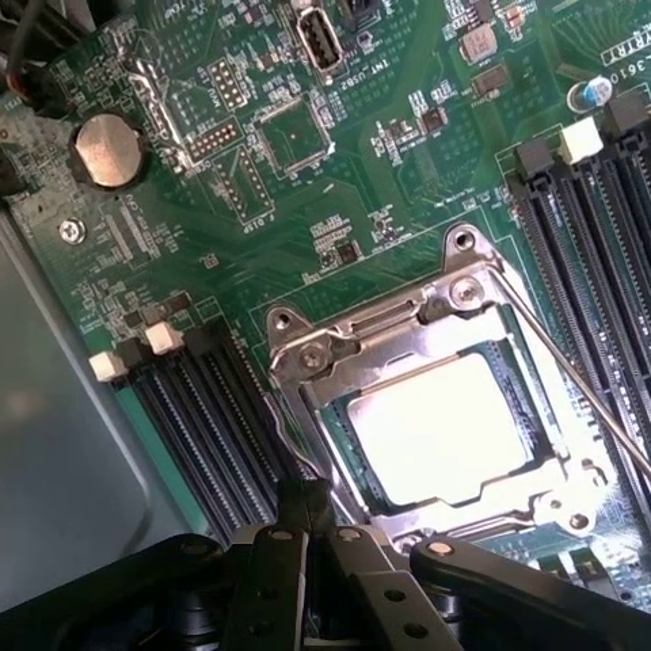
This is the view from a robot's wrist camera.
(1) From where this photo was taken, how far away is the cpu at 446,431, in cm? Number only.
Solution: 15
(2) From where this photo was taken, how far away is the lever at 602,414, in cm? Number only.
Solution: 13
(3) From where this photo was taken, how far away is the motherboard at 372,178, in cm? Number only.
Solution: 15
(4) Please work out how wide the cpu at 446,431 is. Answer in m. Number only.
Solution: 0.04
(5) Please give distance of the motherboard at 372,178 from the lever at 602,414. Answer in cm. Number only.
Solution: 8
